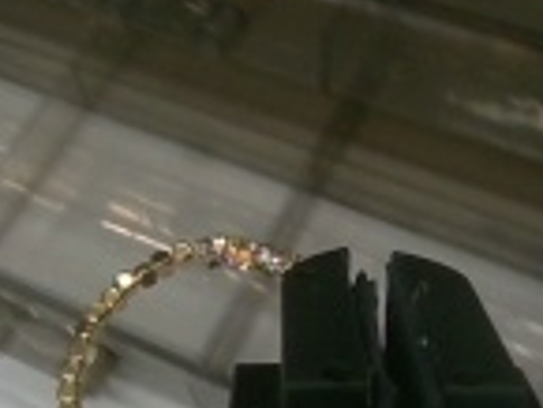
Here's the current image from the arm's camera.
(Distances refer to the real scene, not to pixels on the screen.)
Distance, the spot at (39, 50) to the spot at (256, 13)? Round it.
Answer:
8cm
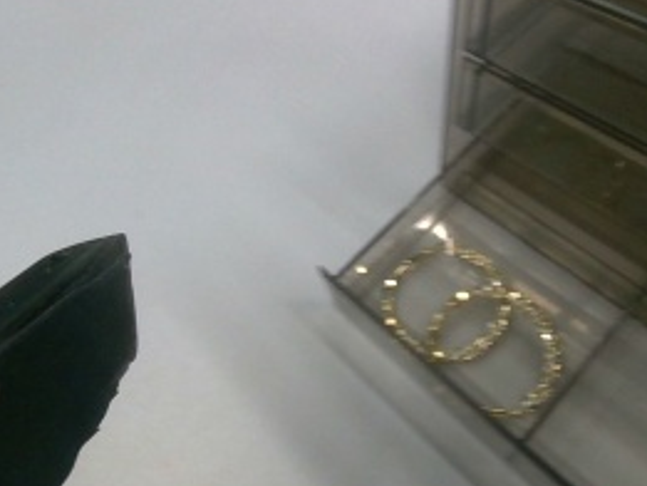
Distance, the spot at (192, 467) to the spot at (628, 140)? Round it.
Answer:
17cm
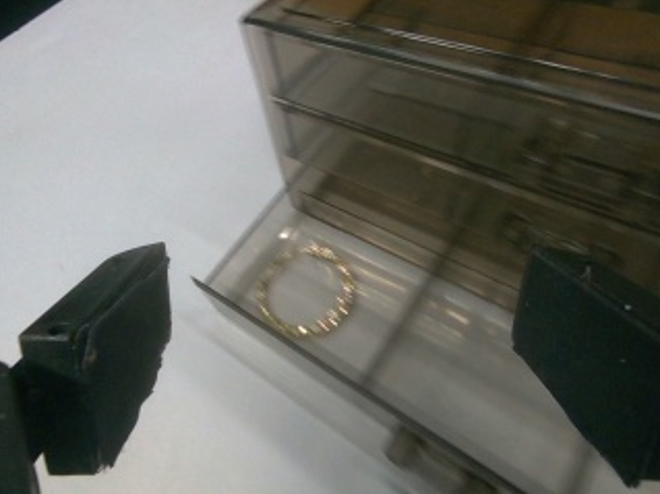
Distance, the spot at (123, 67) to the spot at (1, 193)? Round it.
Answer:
13cm
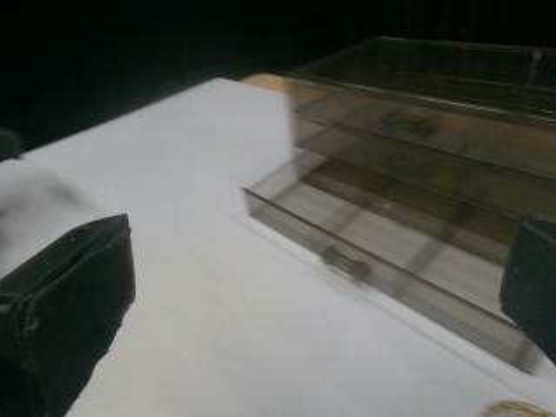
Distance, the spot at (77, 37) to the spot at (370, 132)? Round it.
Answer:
50cm
